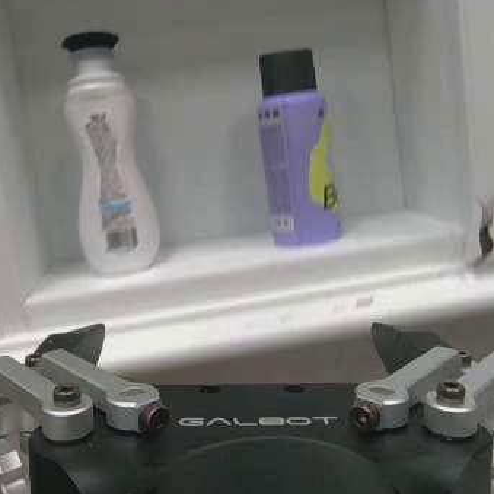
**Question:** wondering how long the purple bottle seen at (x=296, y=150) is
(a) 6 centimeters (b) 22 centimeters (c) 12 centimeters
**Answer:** c

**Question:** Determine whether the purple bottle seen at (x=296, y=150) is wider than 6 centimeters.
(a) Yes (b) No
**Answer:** b

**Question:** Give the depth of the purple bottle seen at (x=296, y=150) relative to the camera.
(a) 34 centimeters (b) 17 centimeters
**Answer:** a

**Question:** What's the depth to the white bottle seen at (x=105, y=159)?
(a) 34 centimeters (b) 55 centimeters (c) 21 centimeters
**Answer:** a

